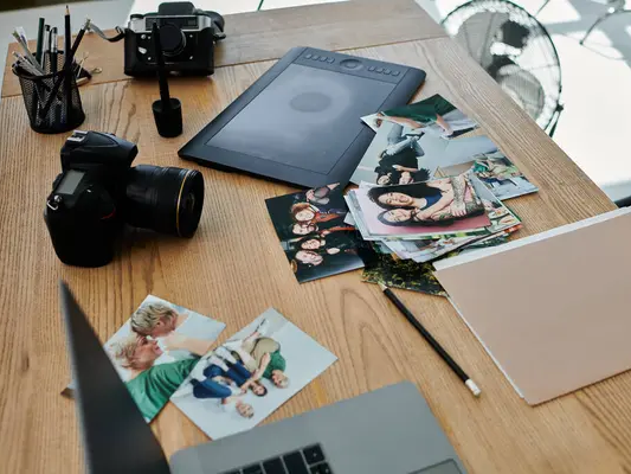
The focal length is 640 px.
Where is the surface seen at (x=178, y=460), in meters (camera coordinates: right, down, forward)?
(-0.14, 0.23, 0.67)

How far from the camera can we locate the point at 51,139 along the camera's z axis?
1.13 m

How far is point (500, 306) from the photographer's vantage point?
2.70ft

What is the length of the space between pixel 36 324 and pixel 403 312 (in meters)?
0.46

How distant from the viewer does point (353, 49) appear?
1.37m

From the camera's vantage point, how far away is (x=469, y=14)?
1.71 metres

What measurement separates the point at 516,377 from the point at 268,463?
0.30 meters

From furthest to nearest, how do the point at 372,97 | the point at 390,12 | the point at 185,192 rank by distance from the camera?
the point at 390,12 → the point at 372,97 → the point at 185,192

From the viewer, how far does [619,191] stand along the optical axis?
2132 millimetres

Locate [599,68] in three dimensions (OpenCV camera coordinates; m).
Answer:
(1.20, -0.71, 2.70)

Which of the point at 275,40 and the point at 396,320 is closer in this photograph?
the point at 396,320

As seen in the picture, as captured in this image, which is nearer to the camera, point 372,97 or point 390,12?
point 372,97

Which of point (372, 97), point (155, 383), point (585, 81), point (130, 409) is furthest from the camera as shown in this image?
point (585, 81)

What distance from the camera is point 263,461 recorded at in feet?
2.19

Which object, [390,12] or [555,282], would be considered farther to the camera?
[390,12]

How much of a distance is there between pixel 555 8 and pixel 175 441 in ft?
9.86

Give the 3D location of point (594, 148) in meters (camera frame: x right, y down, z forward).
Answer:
(1.00, -0.32, 2.29)

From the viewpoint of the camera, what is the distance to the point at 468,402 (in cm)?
72

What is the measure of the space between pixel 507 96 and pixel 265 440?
84cm

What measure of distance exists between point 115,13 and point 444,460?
8.46ft

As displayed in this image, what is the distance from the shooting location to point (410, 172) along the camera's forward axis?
3.39 ft

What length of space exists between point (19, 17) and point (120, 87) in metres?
1.81

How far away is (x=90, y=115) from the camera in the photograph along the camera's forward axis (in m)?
1.19
